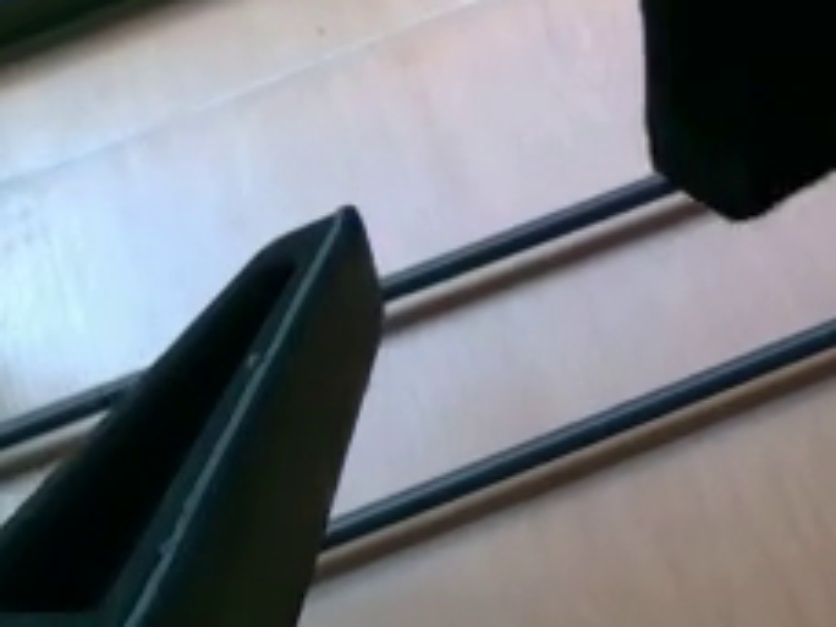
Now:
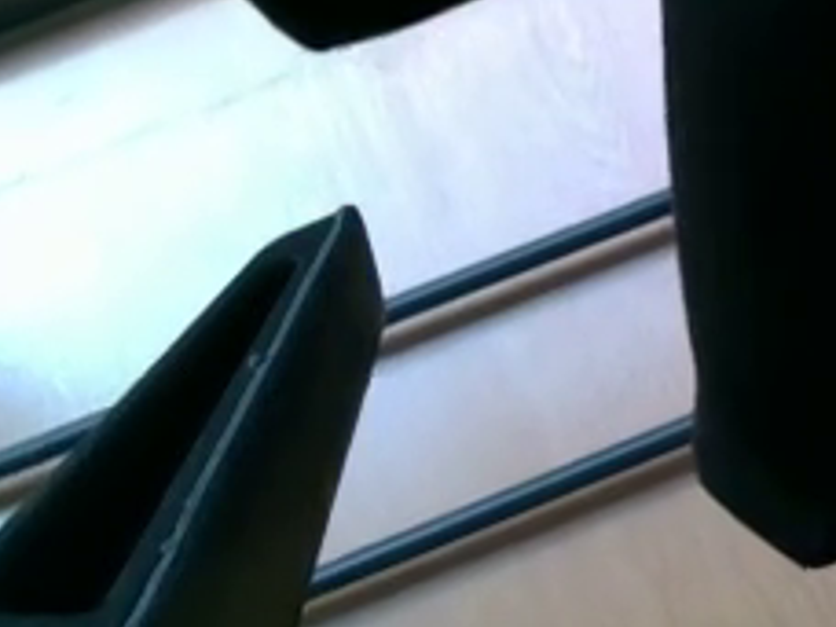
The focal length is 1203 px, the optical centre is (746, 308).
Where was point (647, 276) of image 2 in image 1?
[651, 253]
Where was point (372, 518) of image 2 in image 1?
[385, 475]
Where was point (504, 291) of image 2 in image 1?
[515, 267]
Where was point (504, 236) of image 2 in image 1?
[516, 217]
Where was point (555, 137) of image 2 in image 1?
[565, 126]
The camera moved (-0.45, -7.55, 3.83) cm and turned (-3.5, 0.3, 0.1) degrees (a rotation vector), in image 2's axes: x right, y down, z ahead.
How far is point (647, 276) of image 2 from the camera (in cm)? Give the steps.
In image 1: (651, 253)
Lens distortion: small
Corrected for the turn = (651, 253) rotated by (3.5, -0.3, -0.1) degrees = (644, 179)
Shift in y = 179 - 276 = -97 px
Pixels from centre = 179 - 308 = -129 px
Depth = (focal length × move down - pixels from centre × move ahead) / shift = (1203 × (-7.55) - (-129) × 3.83) / (-97) = (-9082.65 - (-494.07)) / (-97) = -8588.58 / (-97) = 88.5 cm
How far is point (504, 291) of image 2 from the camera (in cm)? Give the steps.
In image 1: (515, 267)
Lens distortion: small
Corrected for the turn = (515, 267) rotated by (3.5, -0.3, -0.1) degrees = (507, 194)
Shift in y = 194 - 291 = -97 px
Pixels from centre = 194 - 308 = -114 px
Depth = (focal length × move down - pixels from centre × move ahead) / shift = (1203 × (-7.55) - (-114) × 3.83) / (-97) = (-9082.65 - (-436.62)) / (-97) = -8646.03 / (-97) = 89.1 cm
